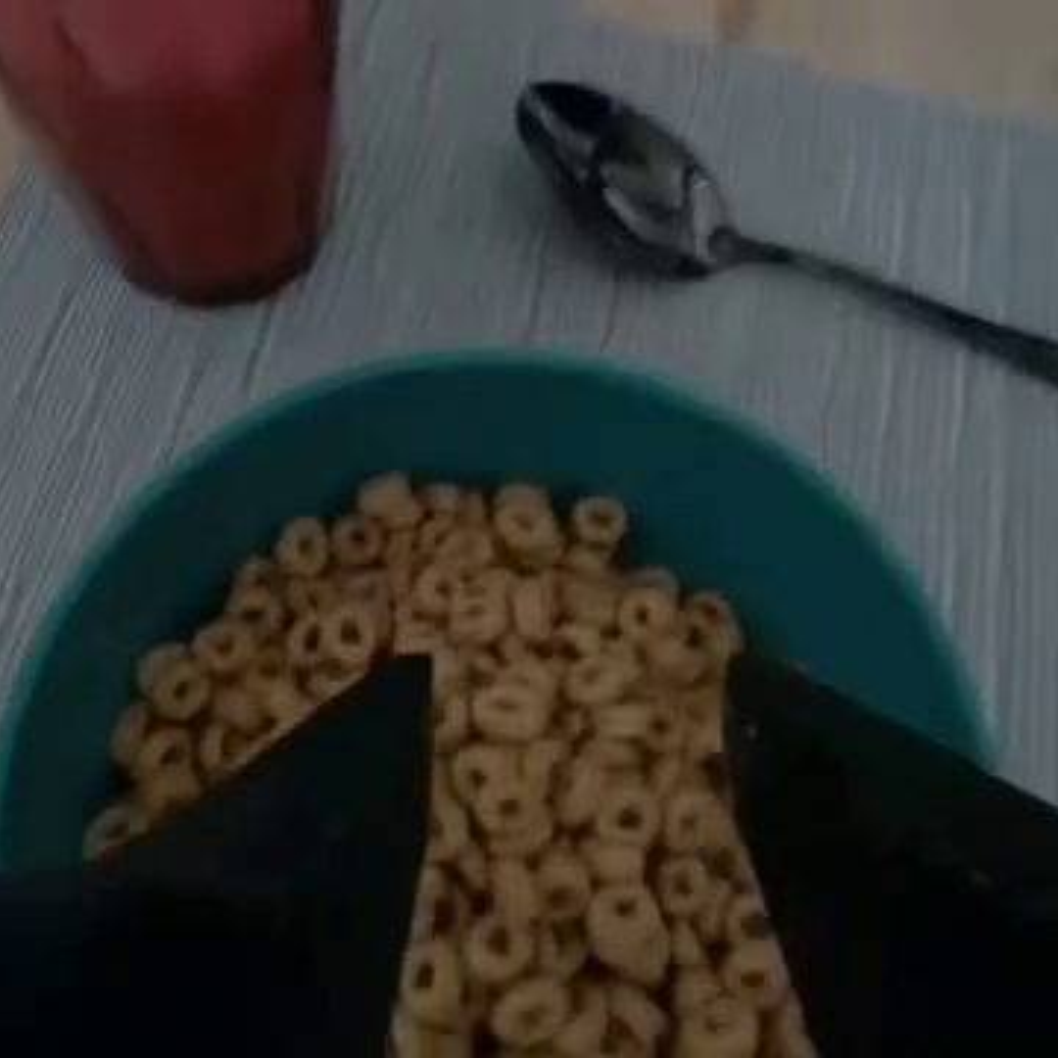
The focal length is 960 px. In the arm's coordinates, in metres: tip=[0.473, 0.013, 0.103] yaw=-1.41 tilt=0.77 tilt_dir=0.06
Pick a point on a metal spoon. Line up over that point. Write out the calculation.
Metal spoon: pixel (639, 189)
Spot straight below the gripper: (544, 780)
Gap right in the picture ≈ 0.029 m
Gap up in the picture ≈ 0.152 m
Picture right, in the arm's axes = (cos(yaw), sin(yaw)) = (cos(-1.41), sin(-1.41)) = (0.160, -0.987)
Picture up, in the arm's axes = (-sin(yaw), cos(yaw)) = (0.987, 0.160)
Move = gap right * picture right + gap up * picture up = 0.029 * (0.160, -0.987) + 0.152 * (0.987, 0.160) = (0.155, -0.004) m
Goal = tip + move = (0.473, 0.013) + (0.155, -0.004) = (0.628, 0.009) m
Length of the move = sqrt(0.155^2 + (-0.004)^2) = 0.155 m
Already lined up (within 0.02 m)? 0.155 >= 0.02, so no
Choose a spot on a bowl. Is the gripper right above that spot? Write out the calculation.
Bowl: pixel (489, 415)
Spot straight below the gripper: (544, 780)
Gap right in the picture ≈ -0.011 m
Gap up in the picture ≈ 0.064 m
Picture right, in the arm's axes = (cos(yaw), sin(yaw)) = (cos(-1.41), sin(-1.41)) = (0.160, -0.987)
Picture up, in the arm's axes = (-sin(yaw), cos(yaw)) = (0.987, 0.160)
Move = gap right * picture right + gap up * picture up = -0.011 * (0.160, -0.987) + 0.064 * (0.987, 0.160) = (0.061, 0.021) m
Goal = tip + move = (0.473, 0.013) + (0.061, 0.021) = (0.534, 0.034) m
Length of the move = sqrt(0.061^2 + 0.021^2) = 0.065 m
Lined up (within 0.02 m)? 0.065 >= 0.02, so no
